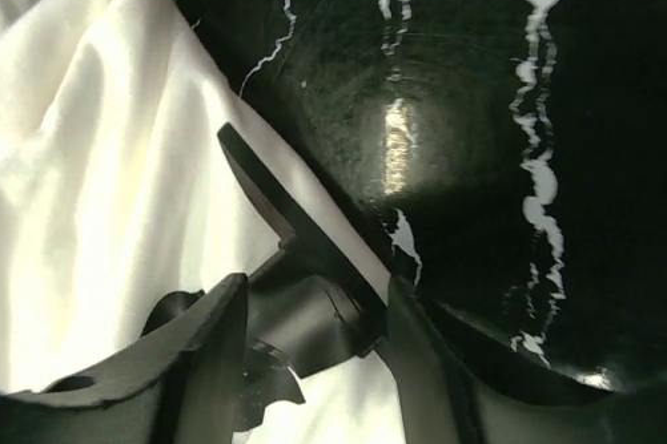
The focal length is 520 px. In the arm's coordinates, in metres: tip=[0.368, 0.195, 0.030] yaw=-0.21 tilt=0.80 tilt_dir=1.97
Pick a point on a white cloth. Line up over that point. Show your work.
White cloth: at (67, 193)
Spot straight below the gripper: (315, 287)
Offset right in the picture ≈ -0.087 m
Offset up in the picture ≈ 0.022 m
Picture right, in the arm's axes = (cos(yaw), sin(yaw)) = (cos(-0.21), sin(-0.21)) = (0.978, -0.208)
Picture up, in the arm's axes = (-sin(yaw), cos(yaw)) = (0.208, 0.978)
Move = offset right * picture right + offset up * picture up = -0.087 * (0.978, -0.208) + 0.022 * (0.208, 0.978) = (-0.081, 0.040) m
New position = tip + move = (0.368, 0.195) + (-0.081, 0.040) = (0.287, 0.235) m
Length of the move = sqrt((-0.081)^2 + 0.040^2) = 0.090 m
Already lined up (within 0.02 m)? 0.090 >= 0.02, so no
